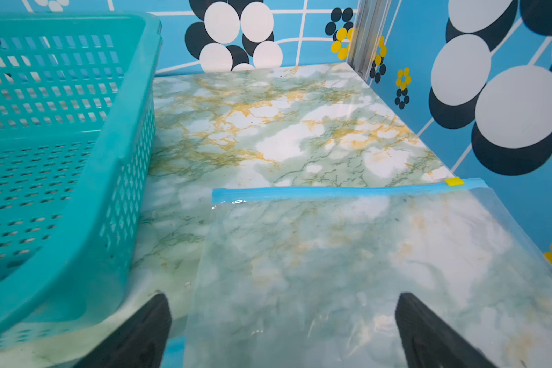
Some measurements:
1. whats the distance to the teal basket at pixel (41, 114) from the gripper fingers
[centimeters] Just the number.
31
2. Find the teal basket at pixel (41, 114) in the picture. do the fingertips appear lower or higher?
lower
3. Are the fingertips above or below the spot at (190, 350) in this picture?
above
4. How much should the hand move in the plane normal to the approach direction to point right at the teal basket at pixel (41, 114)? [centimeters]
25 to the left, then 3 up
